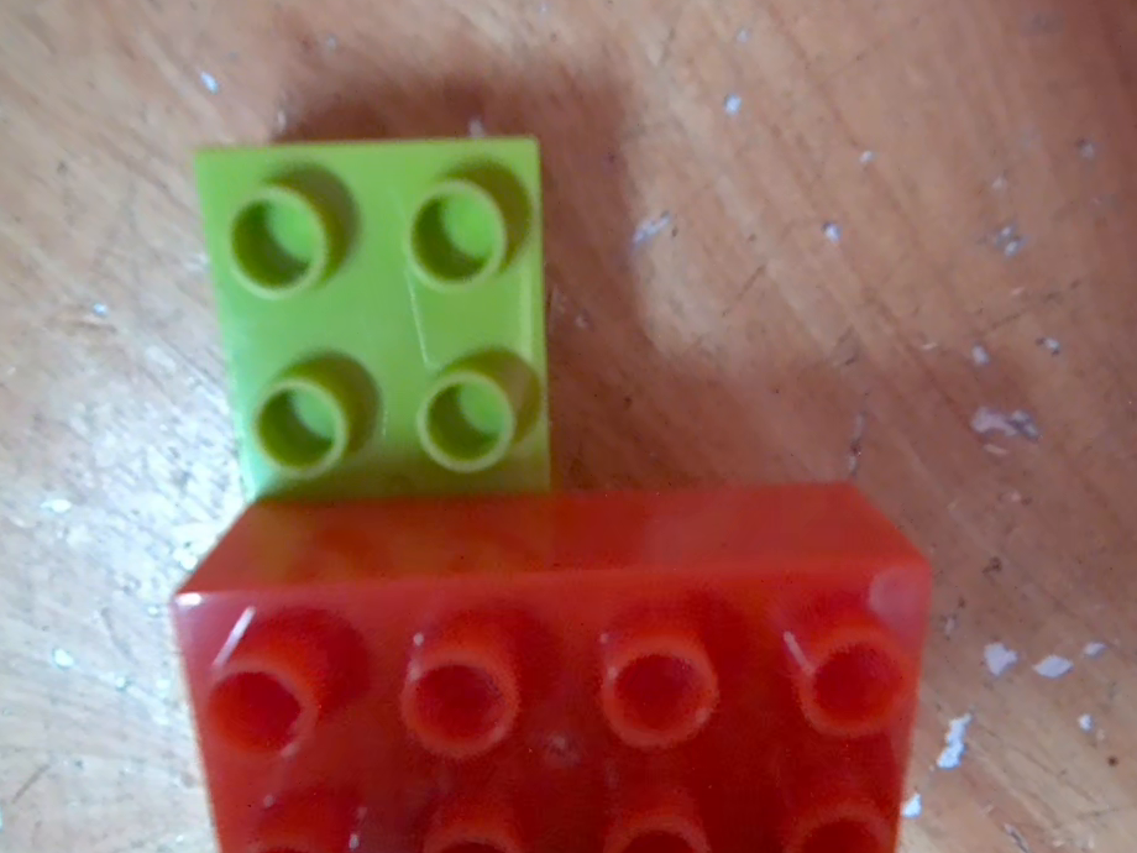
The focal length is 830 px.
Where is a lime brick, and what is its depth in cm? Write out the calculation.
Location: (376, 250)
Edge pixels: (222, 325), (544, 313)
Apparent span = sqrt((544 - 222)**2 + (325 - 313)**2) = 322 px
Actual span ~ 3.1 cm
Depth = focal length * actual span / apparent span = 830 * 3.1 / 322 = 8.0 cm
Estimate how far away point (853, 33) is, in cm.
9.2
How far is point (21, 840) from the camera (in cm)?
12.1
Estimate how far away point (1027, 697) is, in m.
0.120
